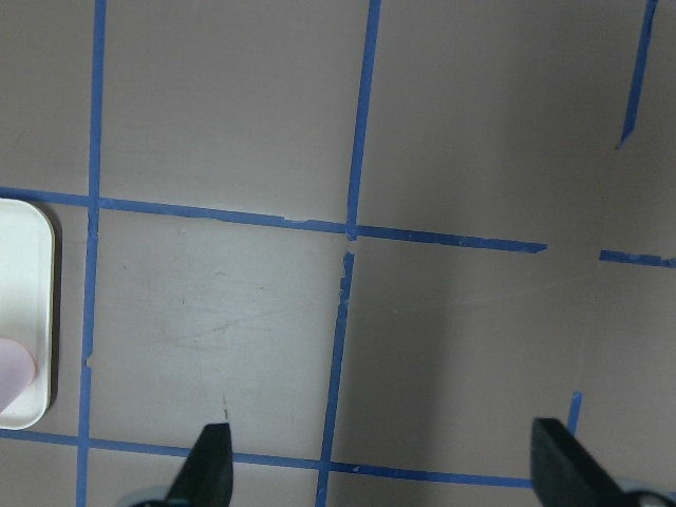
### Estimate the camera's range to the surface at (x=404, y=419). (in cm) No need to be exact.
approx. 49 cm

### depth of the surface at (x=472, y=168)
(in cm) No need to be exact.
approx. 45 cm

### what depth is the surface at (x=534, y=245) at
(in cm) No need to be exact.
approx. 46 cm

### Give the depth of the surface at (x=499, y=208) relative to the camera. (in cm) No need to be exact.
approx. 46 cm

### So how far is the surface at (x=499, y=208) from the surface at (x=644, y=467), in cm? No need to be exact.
approx. 31 cm

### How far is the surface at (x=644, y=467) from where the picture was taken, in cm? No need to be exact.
approx. 50 cm

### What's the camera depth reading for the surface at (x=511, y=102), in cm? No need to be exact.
approx. 45 cm

